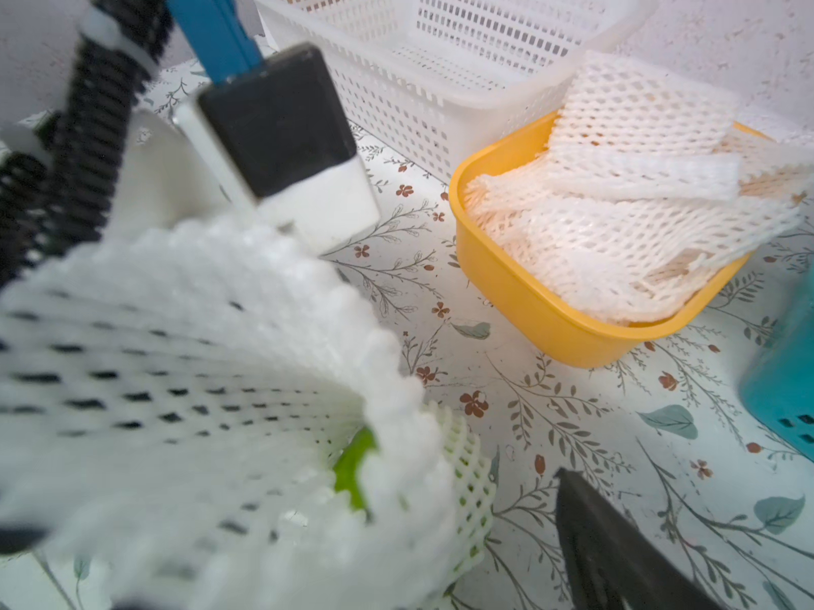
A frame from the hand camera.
Distance from the claw tips to the yellow tub at (515, 296) is estimated at 5.7 inches.
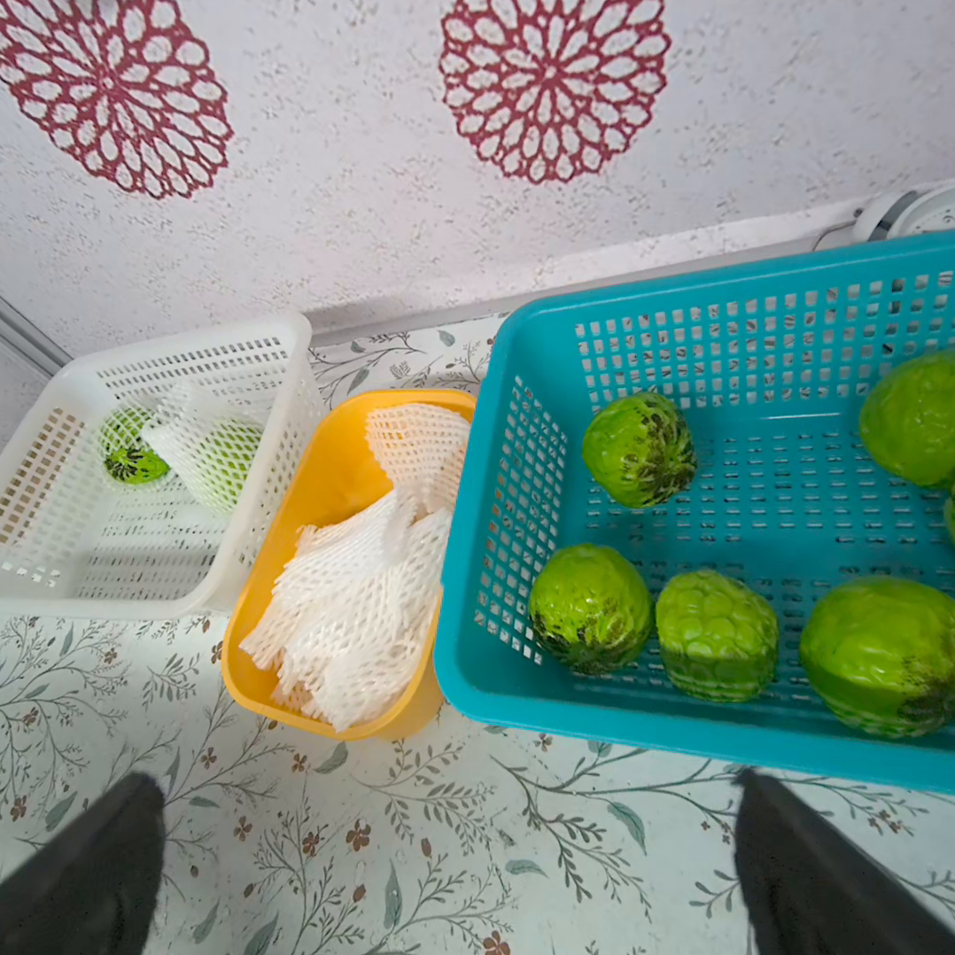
Distance from the claw tips to the teal basket at (804, 763) is estimated at 6.2 inches.
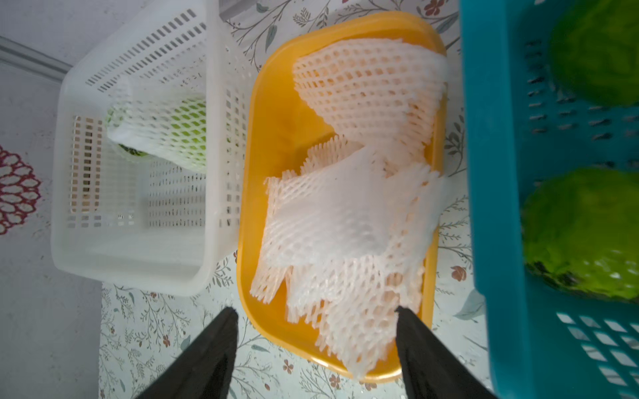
Distance from the claw tips to the yellow tray at (276, 145) is estimated at 7.0 inches.
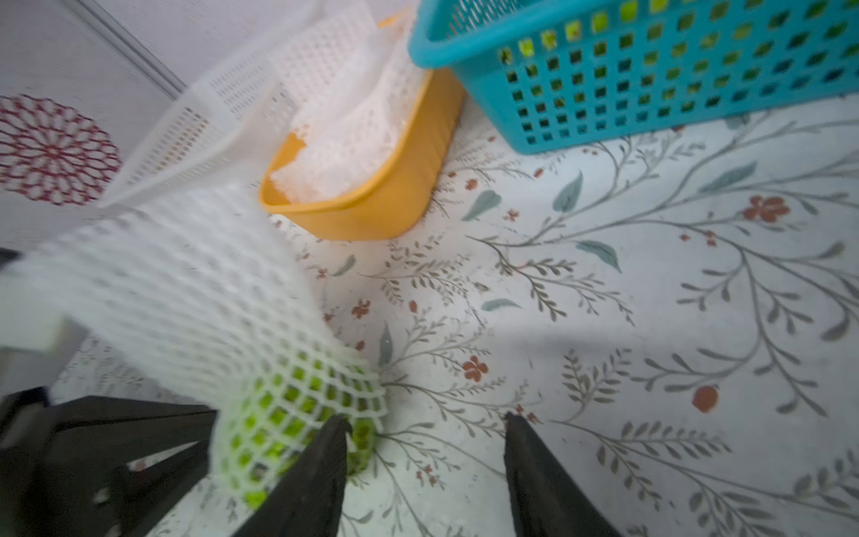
Distance from the claw tips to the teal basket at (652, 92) is estimated at 7.9 inches.
